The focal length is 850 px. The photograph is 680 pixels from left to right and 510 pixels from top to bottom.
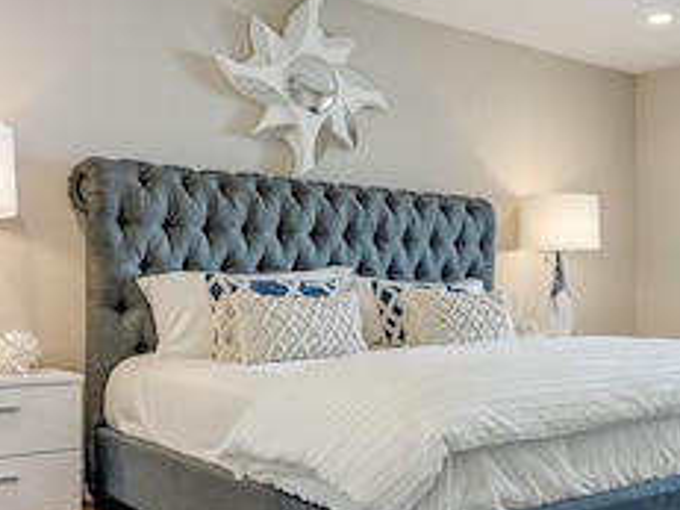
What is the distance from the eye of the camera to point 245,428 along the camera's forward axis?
249 centimetres

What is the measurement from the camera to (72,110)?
3972 mm

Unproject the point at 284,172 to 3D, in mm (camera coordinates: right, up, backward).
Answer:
(-253, 415, -4513)

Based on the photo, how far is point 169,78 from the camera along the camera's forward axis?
4.20 metres

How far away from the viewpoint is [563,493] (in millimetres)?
2153

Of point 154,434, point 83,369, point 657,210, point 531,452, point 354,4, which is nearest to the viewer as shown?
point 531,452

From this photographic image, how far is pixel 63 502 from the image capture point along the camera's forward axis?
3.45 metres

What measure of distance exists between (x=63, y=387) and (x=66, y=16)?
1617mm

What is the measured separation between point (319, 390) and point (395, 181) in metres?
2.67

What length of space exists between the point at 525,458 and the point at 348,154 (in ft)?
9.26

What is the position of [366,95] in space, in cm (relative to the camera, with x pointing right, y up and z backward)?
(17, 85, -469)

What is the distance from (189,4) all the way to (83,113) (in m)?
0.74

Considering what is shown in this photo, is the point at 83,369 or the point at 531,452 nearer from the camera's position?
the point at 531,452

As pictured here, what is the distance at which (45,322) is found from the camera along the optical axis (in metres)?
3.88

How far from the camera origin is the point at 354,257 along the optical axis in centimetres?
442

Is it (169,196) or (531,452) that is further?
(169,196)

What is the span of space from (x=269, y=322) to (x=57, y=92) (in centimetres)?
143

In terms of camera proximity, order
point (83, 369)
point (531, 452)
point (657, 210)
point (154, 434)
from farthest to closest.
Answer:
point (657, 210)
point (83, 369)
point (154, 434)
point (531, 452)

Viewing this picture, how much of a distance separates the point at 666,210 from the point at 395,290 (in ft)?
8.95

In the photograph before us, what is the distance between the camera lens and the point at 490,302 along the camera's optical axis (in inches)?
156

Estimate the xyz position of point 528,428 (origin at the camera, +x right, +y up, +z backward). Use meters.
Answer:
(0.48, -0.44, -2.06)

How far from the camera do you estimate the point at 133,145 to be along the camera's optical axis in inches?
161
